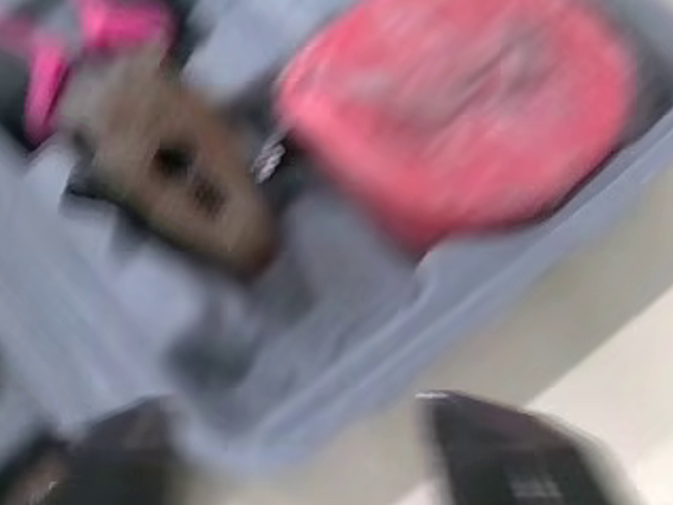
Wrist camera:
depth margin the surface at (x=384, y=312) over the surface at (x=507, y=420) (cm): 6.7
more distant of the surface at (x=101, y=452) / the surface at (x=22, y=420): surface at (x=22, y=420)
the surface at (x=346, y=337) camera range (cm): 15.1
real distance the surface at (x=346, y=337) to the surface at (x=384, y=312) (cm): 0.8
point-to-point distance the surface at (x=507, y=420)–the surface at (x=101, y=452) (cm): 4.1
